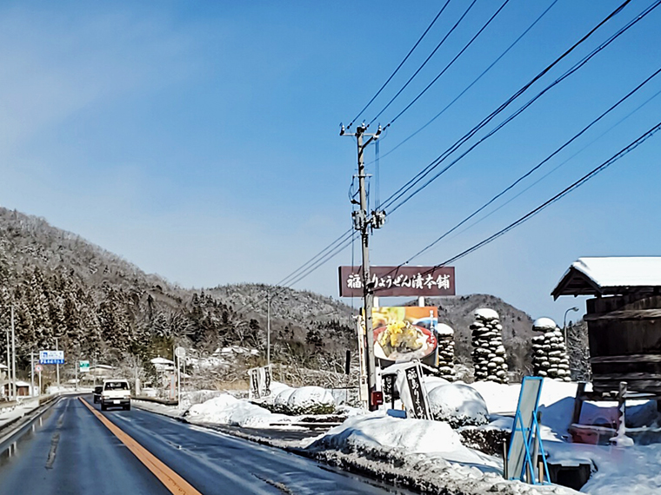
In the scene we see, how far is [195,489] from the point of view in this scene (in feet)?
40.5

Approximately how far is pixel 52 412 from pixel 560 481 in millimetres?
44121

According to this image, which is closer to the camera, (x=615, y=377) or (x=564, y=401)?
(x=615, y=377)

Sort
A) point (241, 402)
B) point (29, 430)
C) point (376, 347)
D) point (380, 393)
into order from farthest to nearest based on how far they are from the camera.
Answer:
point (376, 347) > point (241, 402) > point (29, 430) > point (380, 393)

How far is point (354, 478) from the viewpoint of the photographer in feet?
44.5

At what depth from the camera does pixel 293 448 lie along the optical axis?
64.8 ft

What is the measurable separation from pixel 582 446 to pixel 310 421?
58.5 feet

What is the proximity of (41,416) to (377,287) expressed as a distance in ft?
81.2

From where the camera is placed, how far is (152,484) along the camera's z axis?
13172 millimetres

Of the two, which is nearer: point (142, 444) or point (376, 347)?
point (142, 444)

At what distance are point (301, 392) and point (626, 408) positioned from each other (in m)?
20.0

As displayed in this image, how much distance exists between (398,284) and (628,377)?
40.3 meters

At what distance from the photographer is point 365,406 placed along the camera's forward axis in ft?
111

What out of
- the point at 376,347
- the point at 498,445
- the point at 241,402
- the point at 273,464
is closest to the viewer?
the point at 273,464

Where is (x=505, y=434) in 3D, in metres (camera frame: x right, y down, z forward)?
(4.58, 4.90, 19.19)

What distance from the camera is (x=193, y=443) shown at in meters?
22.6

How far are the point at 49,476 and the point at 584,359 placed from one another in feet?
212

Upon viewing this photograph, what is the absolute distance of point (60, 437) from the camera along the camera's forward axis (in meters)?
26.6

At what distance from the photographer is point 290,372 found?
2721 inches

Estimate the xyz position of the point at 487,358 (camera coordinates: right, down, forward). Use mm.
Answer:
(10572, 7468, 49406)

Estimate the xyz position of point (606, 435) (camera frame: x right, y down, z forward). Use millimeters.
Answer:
(6346, 4327, 16859)

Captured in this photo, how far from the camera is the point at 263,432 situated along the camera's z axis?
92.4 ft

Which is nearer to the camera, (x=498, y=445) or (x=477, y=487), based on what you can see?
(x=477, y=487)
